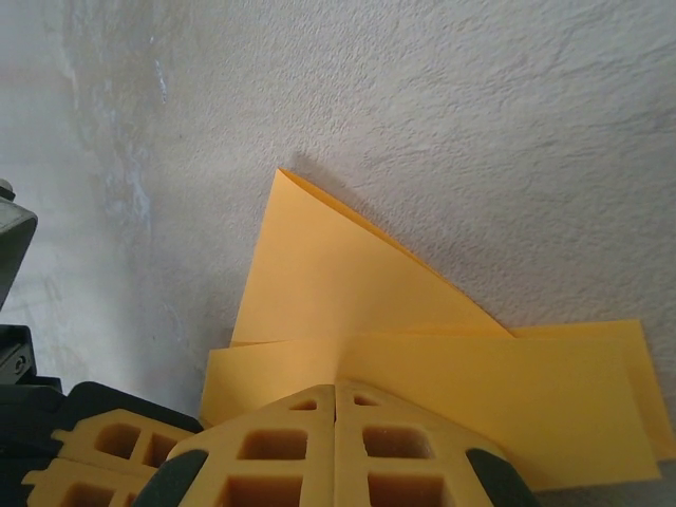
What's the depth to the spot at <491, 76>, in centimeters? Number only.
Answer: 6.1
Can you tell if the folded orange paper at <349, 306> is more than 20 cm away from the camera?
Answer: nope
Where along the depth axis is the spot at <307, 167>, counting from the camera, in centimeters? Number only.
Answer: 8.9
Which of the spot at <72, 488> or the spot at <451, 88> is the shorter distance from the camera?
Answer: spot at <451, 88>
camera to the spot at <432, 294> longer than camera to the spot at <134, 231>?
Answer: nope
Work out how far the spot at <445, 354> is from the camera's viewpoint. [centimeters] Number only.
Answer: 7.2
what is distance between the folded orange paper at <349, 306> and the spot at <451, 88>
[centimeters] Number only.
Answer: 4.5
